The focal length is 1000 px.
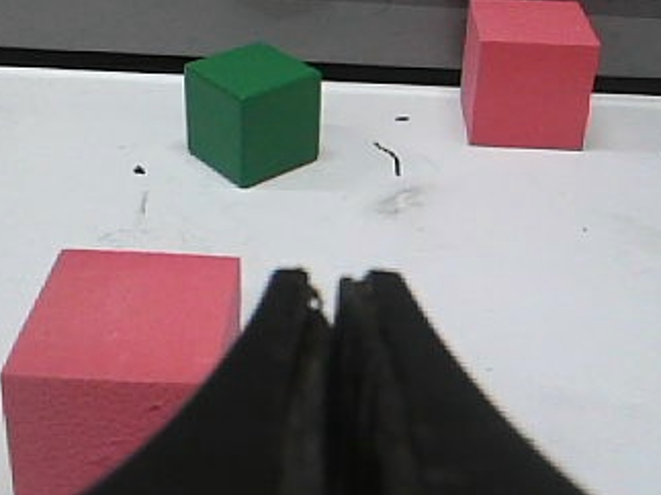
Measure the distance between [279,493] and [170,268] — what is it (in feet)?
0.833

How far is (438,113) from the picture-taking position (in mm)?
550

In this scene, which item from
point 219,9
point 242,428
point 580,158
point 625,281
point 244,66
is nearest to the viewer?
point 242,428

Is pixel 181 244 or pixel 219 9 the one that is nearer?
pixel 181 244

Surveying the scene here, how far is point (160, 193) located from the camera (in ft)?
1.551

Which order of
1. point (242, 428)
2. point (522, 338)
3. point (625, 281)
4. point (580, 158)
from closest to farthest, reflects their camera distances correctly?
1. point (242, 428)
2. point (522, 338)
3. point (625, 281)
4. point (580, 158)

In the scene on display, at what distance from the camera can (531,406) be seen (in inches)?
14.42

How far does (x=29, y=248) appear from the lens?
17.12 inches

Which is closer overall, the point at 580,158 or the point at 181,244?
the point at 181,244

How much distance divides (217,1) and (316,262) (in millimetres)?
199

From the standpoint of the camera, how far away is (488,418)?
8.9 cm

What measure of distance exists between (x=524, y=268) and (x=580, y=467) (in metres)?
0.110

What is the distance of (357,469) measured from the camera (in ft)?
0.330

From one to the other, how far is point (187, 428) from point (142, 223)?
0.375 meters

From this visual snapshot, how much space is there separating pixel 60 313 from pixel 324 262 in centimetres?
15.2

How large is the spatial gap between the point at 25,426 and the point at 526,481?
9.33 inches

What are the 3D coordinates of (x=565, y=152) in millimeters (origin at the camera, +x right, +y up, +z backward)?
(122, 49, -518)

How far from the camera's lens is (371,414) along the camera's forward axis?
9.6 cm

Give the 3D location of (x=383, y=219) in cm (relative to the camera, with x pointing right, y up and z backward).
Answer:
(2.4, 1.3, -46.2)

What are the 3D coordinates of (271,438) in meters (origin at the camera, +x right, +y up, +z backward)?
(-0.005, -0.015, -0.082)

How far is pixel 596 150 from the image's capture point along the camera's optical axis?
521mm

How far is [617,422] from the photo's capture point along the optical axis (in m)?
0.361

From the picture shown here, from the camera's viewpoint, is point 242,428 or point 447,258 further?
point 447,258
